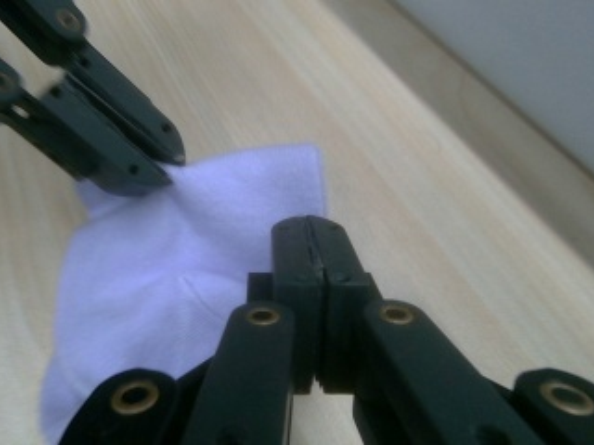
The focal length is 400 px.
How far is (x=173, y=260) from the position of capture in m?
0.12

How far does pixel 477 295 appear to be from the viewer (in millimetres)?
144

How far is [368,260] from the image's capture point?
0.485 feet

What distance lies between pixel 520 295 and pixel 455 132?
72 millimetres

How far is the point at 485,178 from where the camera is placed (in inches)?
6.56

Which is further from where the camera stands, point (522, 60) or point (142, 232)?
point (522, 60)

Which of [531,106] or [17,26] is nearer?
[17,26]

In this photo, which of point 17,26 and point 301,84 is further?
point 301,84

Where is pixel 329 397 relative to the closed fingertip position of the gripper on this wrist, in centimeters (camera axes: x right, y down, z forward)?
(0.9, 4.7, 1.1)

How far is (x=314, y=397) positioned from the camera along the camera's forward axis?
4.89 inches

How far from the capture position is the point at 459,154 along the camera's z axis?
17.2cm

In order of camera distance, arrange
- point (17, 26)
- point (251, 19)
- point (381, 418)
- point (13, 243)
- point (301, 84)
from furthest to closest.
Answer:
point (251, 19) → point (301, 84) → point (13, 243) → point (17, 26) → point (381, 418)

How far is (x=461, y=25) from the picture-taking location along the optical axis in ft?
0.59

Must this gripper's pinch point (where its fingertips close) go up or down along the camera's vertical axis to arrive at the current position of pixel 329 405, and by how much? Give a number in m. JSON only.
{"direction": "down", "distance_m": 0.049}

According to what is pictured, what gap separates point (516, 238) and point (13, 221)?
0.19m

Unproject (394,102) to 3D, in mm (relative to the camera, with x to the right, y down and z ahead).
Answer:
(43, -53, 183)

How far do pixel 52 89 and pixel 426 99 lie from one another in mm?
150

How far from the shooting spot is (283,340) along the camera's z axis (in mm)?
60

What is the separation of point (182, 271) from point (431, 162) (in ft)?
0.36

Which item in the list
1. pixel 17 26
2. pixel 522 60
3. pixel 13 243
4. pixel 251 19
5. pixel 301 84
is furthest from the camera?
pixel 251 19

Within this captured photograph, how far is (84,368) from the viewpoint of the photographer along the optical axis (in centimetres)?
11.0

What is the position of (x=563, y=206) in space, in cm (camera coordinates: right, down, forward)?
(10.2, -0.6, 16.2)

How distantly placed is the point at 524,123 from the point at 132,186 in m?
0.16

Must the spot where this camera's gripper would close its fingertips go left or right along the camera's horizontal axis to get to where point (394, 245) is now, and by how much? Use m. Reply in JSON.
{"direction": "right", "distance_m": 0.035}

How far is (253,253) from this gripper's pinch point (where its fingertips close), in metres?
0.02

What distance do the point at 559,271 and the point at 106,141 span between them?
6.13 inches

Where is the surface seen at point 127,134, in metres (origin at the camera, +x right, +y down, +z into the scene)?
(-0.049, -0.026, 0.114)
